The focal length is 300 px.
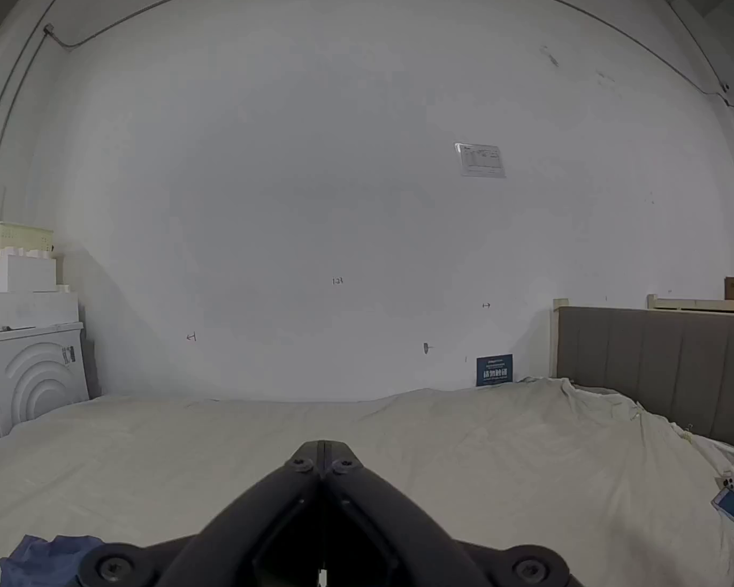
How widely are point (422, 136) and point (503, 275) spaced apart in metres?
0.690

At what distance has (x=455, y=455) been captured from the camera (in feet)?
2.049

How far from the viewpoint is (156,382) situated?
43.60 inches

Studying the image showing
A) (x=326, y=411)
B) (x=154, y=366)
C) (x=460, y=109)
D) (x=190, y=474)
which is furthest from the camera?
(x=460, y=109)

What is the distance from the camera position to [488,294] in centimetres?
121.9

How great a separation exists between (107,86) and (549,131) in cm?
256.8

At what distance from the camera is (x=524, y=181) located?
1247mm

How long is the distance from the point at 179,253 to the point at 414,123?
1.183m

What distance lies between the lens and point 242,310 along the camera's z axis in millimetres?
1150

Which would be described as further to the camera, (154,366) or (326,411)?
(154,366)

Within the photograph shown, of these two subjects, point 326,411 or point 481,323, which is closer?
point 326,411

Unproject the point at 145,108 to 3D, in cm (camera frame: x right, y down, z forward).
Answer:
(-113.8, -103.5, 112.8)

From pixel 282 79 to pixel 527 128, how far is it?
1.209 meters

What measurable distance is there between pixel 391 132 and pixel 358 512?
1.376 m

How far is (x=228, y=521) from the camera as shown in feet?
0.176

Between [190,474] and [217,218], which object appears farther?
[217,218]

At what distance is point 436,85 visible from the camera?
1.231 m

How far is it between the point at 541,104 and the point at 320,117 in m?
1.175

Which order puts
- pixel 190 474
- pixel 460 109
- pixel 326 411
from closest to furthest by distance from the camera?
pixel 190 474 < pixel 326 411 < pixel 460 109

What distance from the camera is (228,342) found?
44.90 inches

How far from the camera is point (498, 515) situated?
39.9 cm

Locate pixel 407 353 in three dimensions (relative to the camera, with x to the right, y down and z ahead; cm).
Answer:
(16.4, 23.6, 118.8)

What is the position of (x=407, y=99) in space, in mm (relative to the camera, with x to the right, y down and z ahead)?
(211, -890, 1218)
